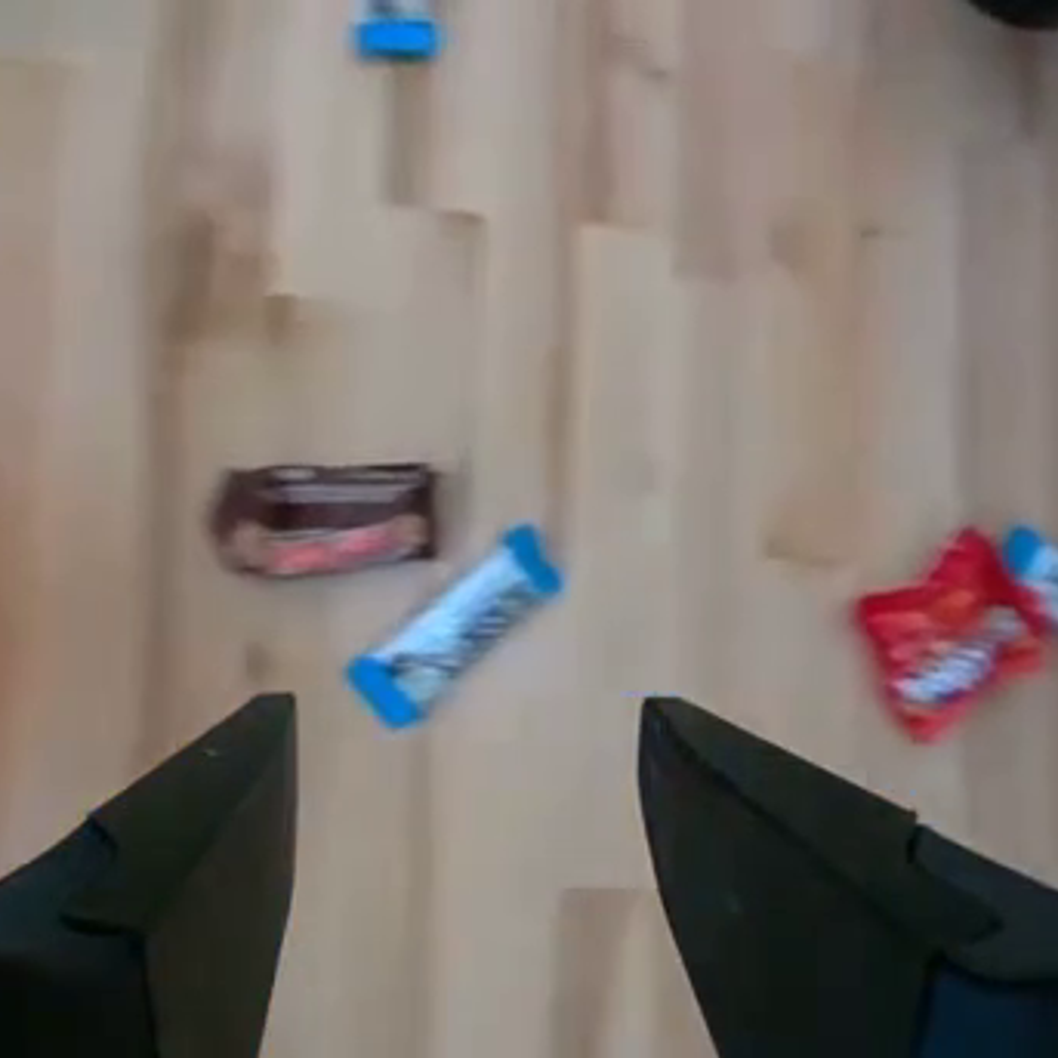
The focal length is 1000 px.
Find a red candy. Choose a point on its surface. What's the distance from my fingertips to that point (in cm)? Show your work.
Where the fingertips would meet: at (474, 739), depth: about 11.0 cm
Red candy: at (951, 627), depth: about 41.4 cm
Forward = object depth - fingertip depth = 41.4 - 11.0 = 30.4 cm
Right of the fingertips: about 22.8 cm
Down from the fingertips: about 0.7 cm
Distance = sqrt(forward^2 + right^2 + down^2) = sqrt(30.4^2 + 22.8^2 + 0.7^2) = 38.0 cm
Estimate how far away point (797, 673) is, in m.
0.429
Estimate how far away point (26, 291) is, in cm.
41.2
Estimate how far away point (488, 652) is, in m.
0.416
